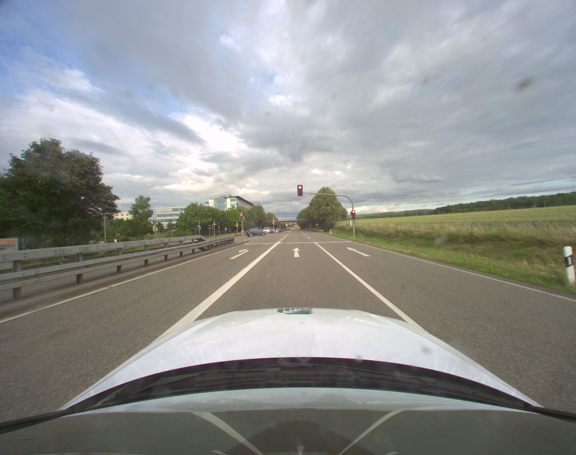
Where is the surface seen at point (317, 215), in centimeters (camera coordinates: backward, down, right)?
(-6350, -299, 754)

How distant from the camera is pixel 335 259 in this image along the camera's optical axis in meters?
9.94

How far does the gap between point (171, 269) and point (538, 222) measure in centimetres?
2248

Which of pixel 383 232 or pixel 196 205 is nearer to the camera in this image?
pixel 383 232

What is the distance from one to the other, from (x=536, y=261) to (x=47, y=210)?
92.9 ft

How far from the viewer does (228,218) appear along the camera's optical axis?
7607 centimetres

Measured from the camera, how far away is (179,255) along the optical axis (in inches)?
483

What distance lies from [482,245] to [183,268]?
1504cm

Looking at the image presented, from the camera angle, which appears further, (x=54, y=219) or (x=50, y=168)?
(x=54, y=219)

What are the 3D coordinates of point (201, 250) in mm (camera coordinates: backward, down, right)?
(-15245, 1672, -6426)

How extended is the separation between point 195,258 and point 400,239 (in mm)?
17575

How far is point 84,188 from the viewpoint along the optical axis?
54.4 ft

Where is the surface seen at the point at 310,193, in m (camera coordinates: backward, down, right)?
(-26.13, -3.86, 2.20)

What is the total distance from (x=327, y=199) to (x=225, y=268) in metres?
57.6

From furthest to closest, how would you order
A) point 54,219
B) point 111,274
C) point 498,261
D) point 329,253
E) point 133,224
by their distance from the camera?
point 133,224 > point 54,219 > point 329,253 > point 498,261 > point 111,274

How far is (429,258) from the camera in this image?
952cm

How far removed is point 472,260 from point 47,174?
2556 cm

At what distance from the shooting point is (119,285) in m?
6.08

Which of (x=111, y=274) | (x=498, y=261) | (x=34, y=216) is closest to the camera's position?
(x=111, y=274)

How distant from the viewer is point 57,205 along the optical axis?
1641cm

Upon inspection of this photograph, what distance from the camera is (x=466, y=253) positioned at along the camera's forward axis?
11.7 metres

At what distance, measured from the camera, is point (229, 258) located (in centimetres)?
1088

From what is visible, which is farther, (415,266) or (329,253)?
(329,253)
